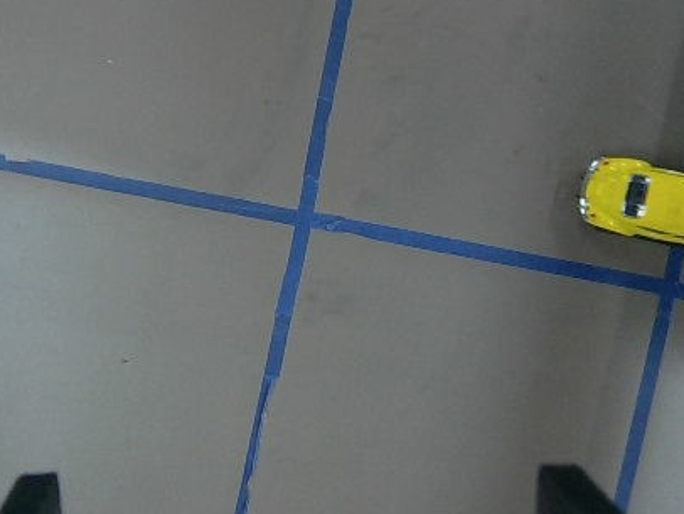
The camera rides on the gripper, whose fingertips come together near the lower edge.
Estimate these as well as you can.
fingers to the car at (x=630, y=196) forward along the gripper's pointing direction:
31 centimetres.
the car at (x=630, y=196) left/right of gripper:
Right.
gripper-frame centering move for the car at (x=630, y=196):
22 centimetres right, then 3 centimetres up.
